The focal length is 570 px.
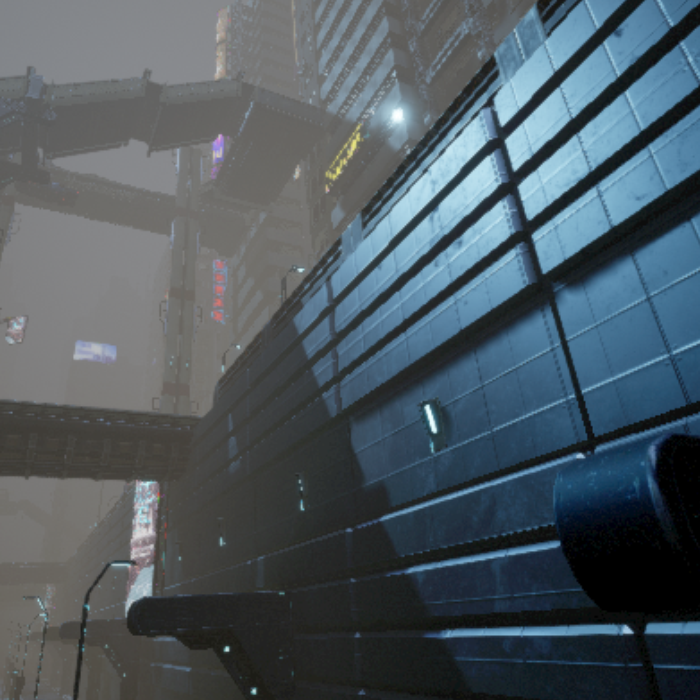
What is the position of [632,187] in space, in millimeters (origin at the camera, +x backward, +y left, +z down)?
(-7011, -3408, -1994)

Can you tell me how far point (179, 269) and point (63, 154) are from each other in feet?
50.7

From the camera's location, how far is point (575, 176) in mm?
7801

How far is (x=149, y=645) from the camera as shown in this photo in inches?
1016

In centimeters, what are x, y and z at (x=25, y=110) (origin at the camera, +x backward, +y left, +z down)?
(-3088, 1841, -1366)

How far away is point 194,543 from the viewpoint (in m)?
22.5

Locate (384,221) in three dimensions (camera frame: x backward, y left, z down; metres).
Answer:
(-12.25, -0.71, -2.81)

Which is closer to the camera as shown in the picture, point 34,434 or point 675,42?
point 675,42

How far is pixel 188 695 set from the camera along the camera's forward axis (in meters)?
20.0

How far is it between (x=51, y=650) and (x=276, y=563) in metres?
59.3

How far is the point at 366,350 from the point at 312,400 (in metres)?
2.90

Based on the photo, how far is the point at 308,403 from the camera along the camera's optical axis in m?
14.7

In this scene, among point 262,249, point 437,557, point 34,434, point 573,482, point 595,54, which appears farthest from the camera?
point 262,249

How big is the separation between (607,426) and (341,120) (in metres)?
37.2

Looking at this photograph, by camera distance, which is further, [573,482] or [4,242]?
[4,242]

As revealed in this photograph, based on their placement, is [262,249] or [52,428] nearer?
[52,428]

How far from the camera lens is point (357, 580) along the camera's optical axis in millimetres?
11364

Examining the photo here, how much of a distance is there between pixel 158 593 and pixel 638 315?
24.9m

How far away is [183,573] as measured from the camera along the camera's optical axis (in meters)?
23.3

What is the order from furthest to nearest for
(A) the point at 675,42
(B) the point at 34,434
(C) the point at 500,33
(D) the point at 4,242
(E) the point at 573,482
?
(D) the point at 4,242 → (C) the point at 500,33 → (B) the point at 34,434 → (A) the point at 675,42 → (E) the point at 573,482

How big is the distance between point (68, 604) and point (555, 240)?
2711 inches

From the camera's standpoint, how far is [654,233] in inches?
273

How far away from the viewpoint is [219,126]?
42653 mm
